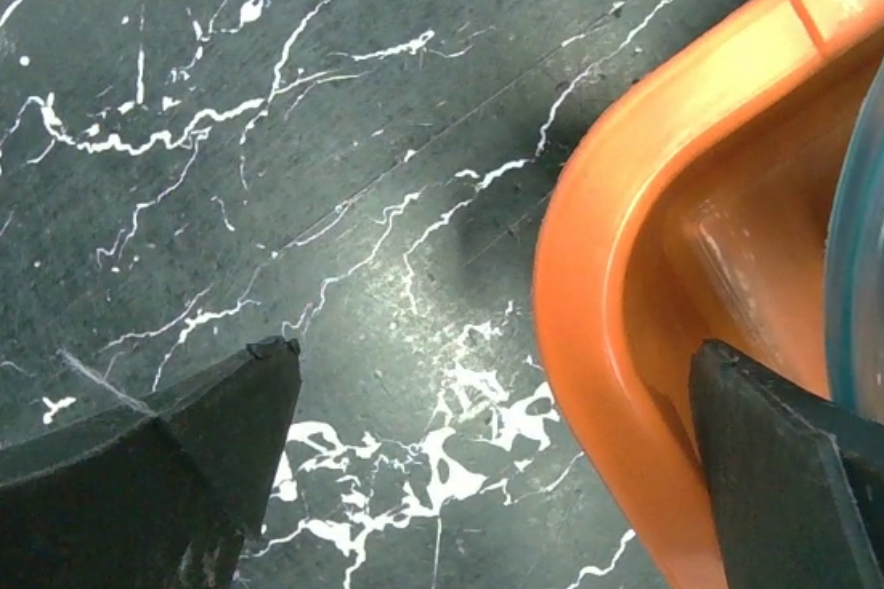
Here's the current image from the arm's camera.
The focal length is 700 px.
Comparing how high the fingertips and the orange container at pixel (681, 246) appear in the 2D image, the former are lower.
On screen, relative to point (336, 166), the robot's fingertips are lower.
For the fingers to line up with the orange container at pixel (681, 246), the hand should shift 50 millimeters right.
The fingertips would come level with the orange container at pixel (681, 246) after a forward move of 41 millimeters.
